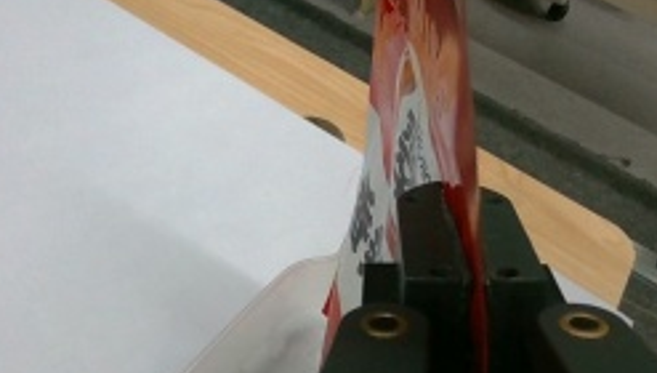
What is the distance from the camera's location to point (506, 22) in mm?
1689

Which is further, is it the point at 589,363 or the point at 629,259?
the point at 629,259

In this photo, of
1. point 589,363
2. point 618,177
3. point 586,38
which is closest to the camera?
point 589,363

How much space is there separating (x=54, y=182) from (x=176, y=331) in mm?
125

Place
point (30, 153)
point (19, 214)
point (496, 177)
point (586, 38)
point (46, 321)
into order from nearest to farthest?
point (46, 321) → point (19, 214) → point (30, 153) → point (496, 177) → point (586, 38)

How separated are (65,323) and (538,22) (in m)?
1.71

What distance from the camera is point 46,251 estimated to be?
0.33 metres

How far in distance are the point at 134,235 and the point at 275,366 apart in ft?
0.37

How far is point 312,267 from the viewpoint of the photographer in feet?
0.92

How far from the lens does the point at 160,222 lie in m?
0.35

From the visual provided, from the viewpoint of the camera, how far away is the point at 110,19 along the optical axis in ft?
1.54

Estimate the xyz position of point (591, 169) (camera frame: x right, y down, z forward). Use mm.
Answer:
(632, -42, 1318)

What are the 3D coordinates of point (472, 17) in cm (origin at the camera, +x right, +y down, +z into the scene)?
(43.1, -50.3, 168.6)

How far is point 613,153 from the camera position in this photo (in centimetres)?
136.4

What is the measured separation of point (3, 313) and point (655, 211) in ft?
4.32

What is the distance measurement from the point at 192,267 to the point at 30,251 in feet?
0.28

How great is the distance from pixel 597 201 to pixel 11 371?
1229 mm

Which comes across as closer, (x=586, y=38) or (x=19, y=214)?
(x=19, y=214)

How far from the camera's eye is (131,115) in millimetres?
403

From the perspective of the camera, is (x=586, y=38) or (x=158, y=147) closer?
(x=158, y=147)

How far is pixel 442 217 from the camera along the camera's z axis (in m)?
0.10

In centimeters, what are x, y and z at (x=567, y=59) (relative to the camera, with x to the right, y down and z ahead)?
(69.5, -36.6, 160.5)

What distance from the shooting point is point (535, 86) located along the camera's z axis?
4.915 feet
